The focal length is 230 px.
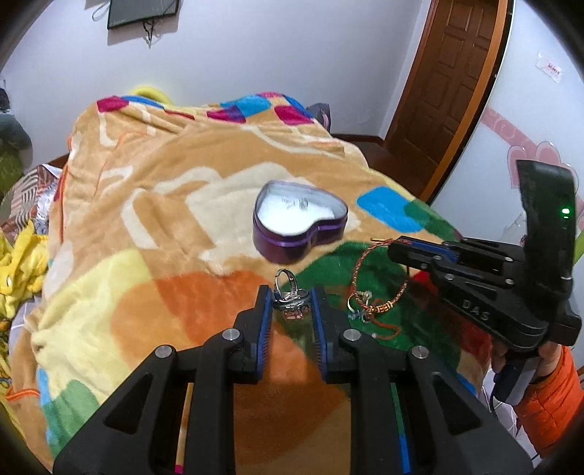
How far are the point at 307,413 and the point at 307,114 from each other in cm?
78.5

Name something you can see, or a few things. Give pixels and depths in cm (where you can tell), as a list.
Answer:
- silver ring (292, 292)
- gold ring (356, 301)
- blanket (145, 226): 20.1 cm
- heart-shaped tin (299, 226)

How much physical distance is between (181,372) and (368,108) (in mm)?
2185

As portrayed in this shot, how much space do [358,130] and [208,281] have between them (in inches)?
83.94

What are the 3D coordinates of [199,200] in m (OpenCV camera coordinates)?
(-0.114, -0.042, 0.255)

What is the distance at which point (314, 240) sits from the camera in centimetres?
22.1

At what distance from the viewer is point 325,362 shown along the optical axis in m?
0.070

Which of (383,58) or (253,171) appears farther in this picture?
(383,58)

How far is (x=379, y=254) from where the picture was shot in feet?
0.749

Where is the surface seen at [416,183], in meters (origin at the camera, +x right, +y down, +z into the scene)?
(1.069, -0.452, 1.692)

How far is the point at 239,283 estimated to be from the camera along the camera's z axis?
0.188 metres

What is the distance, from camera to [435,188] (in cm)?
106.6

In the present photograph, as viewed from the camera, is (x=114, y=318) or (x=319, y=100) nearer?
(x=114, y=318)

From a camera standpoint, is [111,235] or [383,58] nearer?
[111,235]

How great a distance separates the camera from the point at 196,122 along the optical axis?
497 mm

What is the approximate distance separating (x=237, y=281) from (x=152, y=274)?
2.94 inches

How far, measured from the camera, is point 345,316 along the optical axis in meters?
0.093

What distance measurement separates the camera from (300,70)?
1237 millimetres
